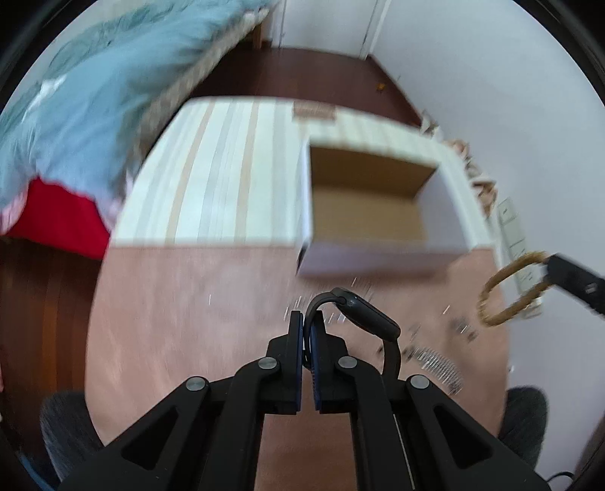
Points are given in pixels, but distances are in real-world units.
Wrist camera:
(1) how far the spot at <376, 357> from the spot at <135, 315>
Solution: 10.2 inches.
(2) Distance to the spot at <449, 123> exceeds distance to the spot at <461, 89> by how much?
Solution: 6.3 inches.
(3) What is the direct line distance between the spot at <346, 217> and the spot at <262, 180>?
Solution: 4.6 inches.
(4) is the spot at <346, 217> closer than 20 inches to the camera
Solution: Yes.
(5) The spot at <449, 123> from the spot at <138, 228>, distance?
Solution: 51.7 inches.
